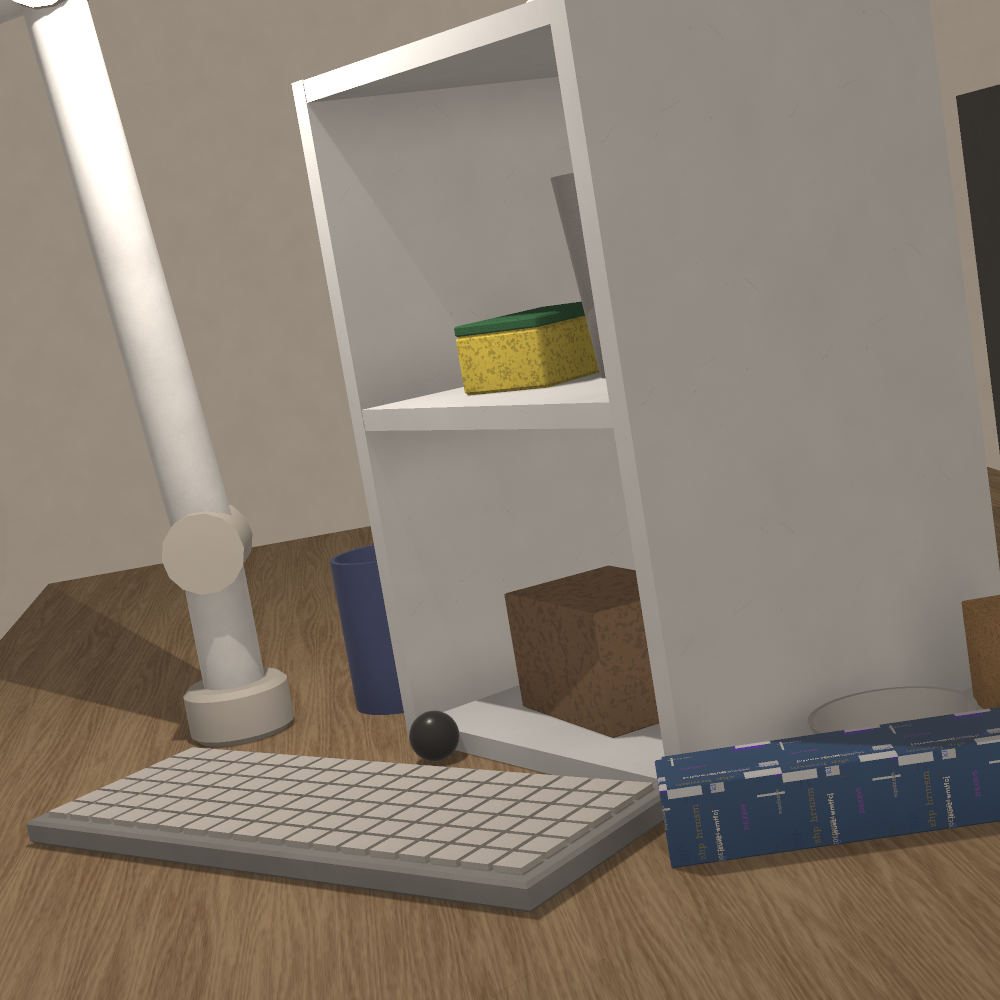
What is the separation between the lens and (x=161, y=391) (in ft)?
3.611

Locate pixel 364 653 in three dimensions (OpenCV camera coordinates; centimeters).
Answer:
(-8.9, 10.1, 113.4)

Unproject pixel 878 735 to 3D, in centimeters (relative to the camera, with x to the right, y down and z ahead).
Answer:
(17.7, 11.0, 80.8)

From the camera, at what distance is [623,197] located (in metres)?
0.825

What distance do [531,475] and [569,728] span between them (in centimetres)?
18.7

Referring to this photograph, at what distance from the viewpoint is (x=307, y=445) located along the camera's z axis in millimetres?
3496

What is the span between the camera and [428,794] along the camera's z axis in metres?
0.899

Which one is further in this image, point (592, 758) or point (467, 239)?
point (467, 239)

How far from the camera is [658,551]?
844 mm

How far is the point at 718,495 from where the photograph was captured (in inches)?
34.09

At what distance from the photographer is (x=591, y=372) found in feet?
3.298

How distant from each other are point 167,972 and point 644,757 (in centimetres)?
27.8

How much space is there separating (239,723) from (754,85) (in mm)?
524

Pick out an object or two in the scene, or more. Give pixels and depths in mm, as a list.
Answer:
- keyboard [363, 823]: 870 mm
- sponge [526, 350]: 972 mm

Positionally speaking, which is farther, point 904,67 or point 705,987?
point 904,67

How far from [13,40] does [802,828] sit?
9.796 feet

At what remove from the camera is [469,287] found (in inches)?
42.21

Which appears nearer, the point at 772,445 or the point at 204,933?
the point at 204,933
